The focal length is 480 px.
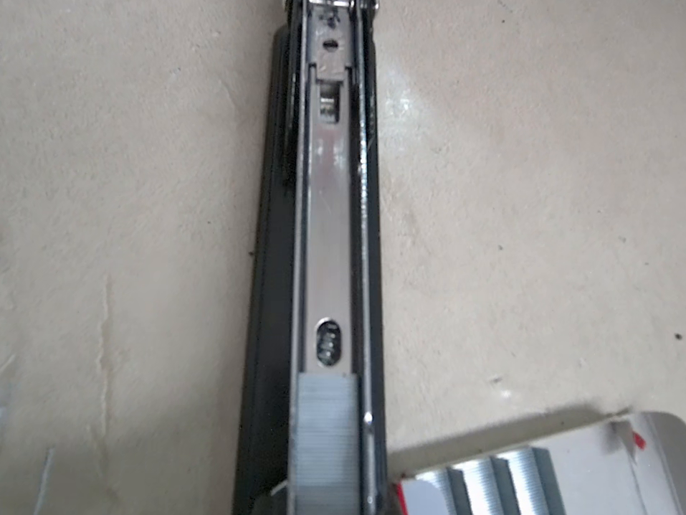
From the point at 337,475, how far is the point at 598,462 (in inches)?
3.49

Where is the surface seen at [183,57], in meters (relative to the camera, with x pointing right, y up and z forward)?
(-0.049, 0.057, 0.143)

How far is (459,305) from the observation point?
0.471ft

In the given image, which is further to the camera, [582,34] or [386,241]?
[582,34]

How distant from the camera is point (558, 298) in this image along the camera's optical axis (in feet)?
0.500

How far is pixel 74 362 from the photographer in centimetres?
11.5

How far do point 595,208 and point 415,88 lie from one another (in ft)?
0.233

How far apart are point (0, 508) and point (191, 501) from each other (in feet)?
0.134

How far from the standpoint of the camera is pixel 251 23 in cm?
15.2

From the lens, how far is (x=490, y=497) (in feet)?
0.413

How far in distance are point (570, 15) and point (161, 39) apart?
15.1cm

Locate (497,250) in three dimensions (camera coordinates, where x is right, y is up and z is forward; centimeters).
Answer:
(4.7, 0.2, 15.1)

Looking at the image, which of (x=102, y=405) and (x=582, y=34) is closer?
(x=102, y=405)

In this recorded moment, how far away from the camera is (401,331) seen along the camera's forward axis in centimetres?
13.7

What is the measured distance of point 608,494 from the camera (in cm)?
13.4

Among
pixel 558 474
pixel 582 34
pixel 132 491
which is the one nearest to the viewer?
pixel 132 491

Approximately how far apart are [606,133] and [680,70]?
50mm

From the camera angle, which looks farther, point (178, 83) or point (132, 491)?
point (178, 83)

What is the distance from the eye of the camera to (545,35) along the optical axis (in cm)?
18.0

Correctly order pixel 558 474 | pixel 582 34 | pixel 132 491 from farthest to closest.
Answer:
1. pixel 582 34
2. pixel 558 474
3. pixel 132 491

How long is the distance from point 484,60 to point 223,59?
0.297 feet

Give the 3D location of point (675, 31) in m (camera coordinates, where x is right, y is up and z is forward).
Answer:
(0.133, 0.085, 0.197)

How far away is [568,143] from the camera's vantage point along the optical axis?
16.9cm
